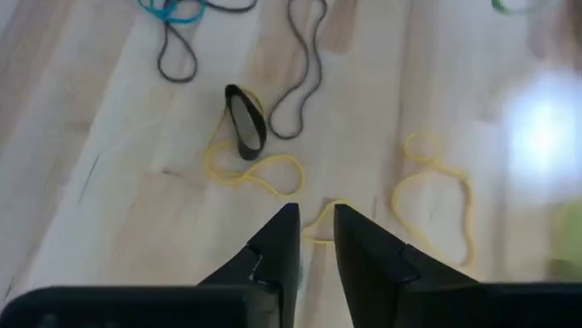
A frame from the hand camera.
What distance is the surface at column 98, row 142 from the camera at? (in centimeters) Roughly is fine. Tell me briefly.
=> The surface at column 98, row 142 is at a depth of 23 cm.
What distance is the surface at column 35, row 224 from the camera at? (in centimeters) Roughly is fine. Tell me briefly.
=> The surface at column 35, row 224 is at a depth of 21 cm.
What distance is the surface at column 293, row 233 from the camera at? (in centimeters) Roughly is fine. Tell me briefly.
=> The surface at column 293, row 233 is at a depth of 8 cm.
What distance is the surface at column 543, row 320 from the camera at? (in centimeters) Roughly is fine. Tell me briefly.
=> The surface at column 543, row 320 is at a depth of 3 cm.
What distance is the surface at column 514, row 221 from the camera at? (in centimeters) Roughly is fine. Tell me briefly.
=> The surface at column 514, row 221 is at a depth of 29 cm.
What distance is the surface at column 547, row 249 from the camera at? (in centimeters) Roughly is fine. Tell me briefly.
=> The surface at column 547, row 249 is at a depth of 29 cm.
